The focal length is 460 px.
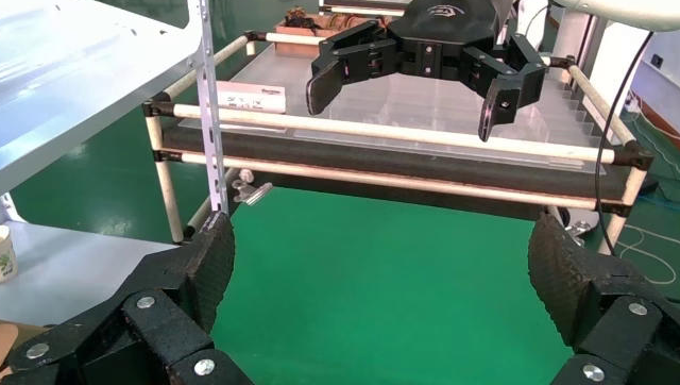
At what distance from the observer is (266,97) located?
3.546 ft

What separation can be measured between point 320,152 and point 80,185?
5.603 feet

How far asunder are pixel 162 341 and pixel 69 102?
0.487 m

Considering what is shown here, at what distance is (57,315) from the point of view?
742mm

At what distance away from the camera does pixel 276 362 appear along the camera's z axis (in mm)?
532

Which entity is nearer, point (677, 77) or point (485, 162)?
point (485, 162)

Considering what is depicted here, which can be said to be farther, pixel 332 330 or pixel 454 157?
pixel 454 157

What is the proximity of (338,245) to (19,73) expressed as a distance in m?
0.454

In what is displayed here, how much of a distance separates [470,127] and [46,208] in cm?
190.1

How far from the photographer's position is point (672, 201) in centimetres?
222.4

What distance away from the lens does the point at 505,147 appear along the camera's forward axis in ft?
2.969

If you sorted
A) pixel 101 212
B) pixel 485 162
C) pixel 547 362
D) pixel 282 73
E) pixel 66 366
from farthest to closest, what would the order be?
pixel 101 212 > pixel 282 73 > pixel 485 162 > pixel 547 362 > pixel 66 366

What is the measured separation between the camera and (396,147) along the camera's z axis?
40.41 inches

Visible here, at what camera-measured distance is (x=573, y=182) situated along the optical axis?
3.017ft

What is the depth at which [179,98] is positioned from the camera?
1.144 m

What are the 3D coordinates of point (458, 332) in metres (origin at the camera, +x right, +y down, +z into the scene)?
(0.150, 0.176, 0.573)

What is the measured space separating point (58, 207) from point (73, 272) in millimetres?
1490

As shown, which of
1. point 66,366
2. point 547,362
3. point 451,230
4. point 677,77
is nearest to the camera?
point 66,366

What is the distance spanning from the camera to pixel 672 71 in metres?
2.729

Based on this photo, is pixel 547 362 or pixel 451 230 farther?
pixel 451 230

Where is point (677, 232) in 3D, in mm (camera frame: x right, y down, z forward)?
(1533, 181, 2015)

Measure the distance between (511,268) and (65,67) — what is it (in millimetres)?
648

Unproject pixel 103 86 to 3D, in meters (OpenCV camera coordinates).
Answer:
(-0.265, -0.119, 0.532)
